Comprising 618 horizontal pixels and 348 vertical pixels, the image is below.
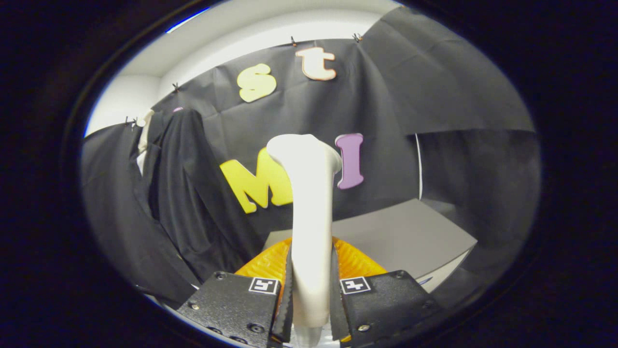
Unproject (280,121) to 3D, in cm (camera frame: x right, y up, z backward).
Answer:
(-15.1, 28.9, -66.8)

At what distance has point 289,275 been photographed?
7.8 centimetres

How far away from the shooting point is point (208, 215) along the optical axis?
0.272m

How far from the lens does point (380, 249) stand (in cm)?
30.2

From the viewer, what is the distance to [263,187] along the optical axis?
690mm

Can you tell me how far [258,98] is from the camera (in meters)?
0.631

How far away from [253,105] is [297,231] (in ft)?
2.389

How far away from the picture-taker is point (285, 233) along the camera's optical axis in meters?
0.486

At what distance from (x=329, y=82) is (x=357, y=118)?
0.253m

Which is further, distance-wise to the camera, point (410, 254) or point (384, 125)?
point (384, 125)

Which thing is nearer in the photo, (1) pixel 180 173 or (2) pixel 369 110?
(1) pixel 180 173

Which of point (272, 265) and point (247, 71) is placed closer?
point (272, 265)

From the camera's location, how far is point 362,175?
2.631 ft

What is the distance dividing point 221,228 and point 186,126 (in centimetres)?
28.2

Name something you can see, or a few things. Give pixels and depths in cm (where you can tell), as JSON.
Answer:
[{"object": "black garment", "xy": [186, 193], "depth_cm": 24.7}, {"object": "white garment steamer", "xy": [311, 212], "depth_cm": 12.1}, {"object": "pale hanger", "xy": [144, 135]}]

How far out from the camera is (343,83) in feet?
2.083

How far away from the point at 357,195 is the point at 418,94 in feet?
2.199

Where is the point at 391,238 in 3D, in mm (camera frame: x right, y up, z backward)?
(200, -181, -331)
